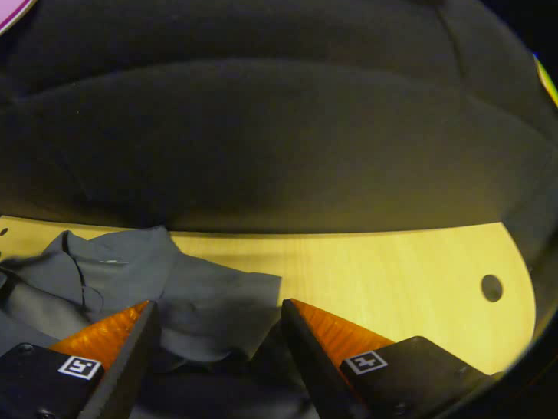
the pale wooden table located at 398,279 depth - 26.9 cm.
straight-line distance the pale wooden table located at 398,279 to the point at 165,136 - 30.3 cm.
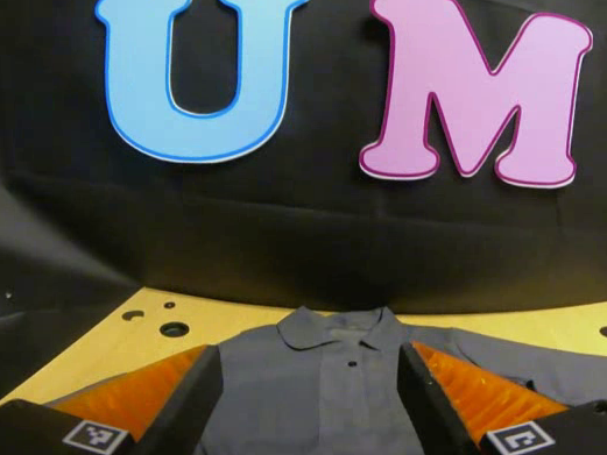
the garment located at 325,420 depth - 40.3 cm.
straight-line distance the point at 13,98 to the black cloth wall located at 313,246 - 65.6 cm.
